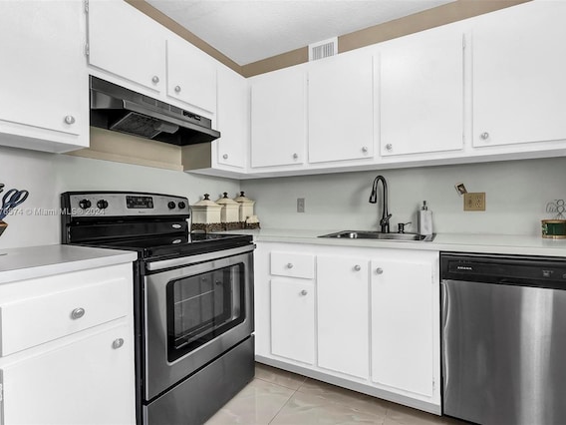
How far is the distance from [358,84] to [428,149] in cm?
64

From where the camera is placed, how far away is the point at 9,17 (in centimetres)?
123

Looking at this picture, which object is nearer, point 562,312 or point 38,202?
point 562,312

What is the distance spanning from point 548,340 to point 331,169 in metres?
1.53

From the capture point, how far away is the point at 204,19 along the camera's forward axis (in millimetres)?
2154

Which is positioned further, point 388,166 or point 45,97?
point 388,166

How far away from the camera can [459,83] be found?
1723mm

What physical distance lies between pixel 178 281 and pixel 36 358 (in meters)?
0.59

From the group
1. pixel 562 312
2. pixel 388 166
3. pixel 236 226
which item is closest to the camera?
pixel 562 312

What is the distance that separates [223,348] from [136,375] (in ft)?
1.71

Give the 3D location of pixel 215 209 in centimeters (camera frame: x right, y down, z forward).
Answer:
(-53, -3, 246)

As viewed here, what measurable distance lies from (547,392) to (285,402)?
1290mm

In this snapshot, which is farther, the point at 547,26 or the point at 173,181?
the point at 173,181

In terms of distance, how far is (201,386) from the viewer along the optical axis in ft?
5.33

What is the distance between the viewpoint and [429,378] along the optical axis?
1.57m

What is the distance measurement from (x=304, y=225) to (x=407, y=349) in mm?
1295

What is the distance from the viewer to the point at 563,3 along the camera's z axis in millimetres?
1476

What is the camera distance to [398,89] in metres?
1.91

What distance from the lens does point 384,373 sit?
1692 mm

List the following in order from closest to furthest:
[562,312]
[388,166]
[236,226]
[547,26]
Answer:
[562,312], [547,26], [388,166], [236,226]

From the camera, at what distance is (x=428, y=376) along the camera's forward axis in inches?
61.8

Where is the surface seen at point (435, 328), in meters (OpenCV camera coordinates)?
(0.78, 0.59, 1.55)

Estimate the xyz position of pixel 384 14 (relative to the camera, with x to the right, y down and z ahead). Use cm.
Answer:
(70, -137, 211)
